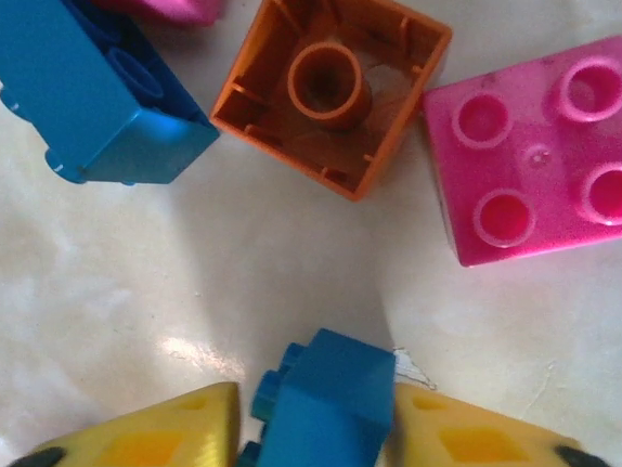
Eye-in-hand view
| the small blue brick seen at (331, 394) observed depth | 7 cm |
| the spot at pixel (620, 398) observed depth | 9 cm |
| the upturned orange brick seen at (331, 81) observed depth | 9 cm |
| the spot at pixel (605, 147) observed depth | 7 cm |
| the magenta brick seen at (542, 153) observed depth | 7 cm |
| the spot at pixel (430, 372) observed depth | 10 cm |
